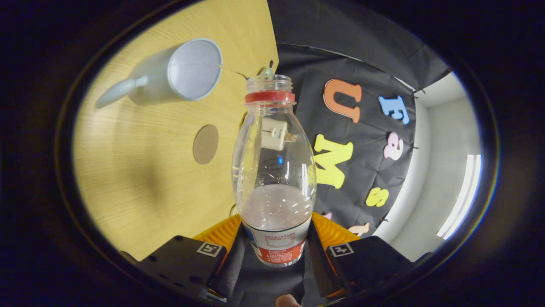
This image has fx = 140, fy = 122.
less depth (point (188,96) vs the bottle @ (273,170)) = The bottle @ (273,170)
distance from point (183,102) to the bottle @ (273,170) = 25.6 cm
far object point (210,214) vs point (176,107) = Point (210,214)
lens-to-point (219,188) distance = 45.2 cm
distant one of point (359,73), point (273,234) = Point (359,73)
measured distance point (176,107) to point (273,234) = 27.4 cm
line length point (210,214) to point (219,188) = 11.3 cm
